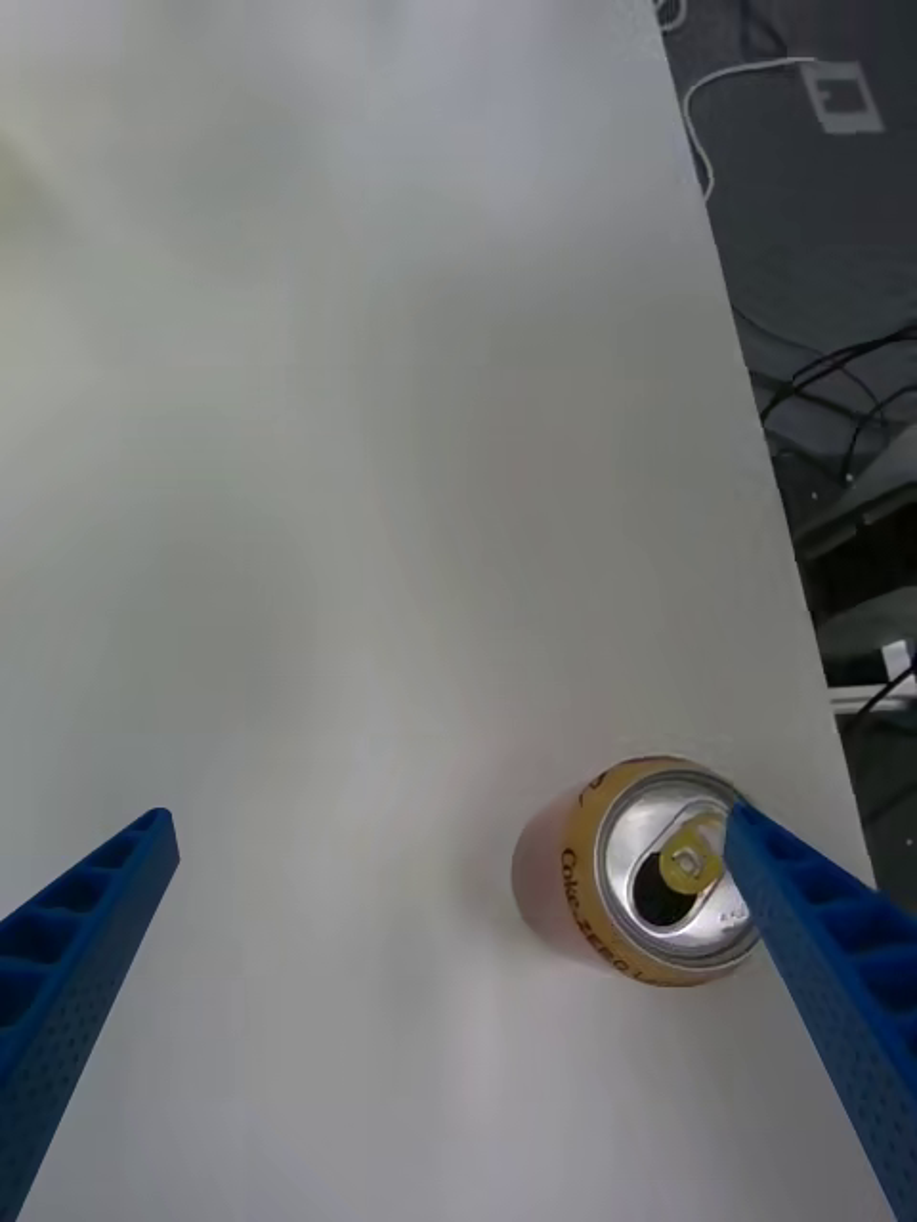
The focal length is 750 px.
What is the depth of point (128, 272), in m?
0.430
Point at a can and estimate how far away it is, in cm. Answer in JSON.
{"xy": [644, 871], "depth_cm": 21.0}
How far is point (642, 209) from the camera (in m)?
0.476
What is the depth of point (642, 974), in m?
0.207
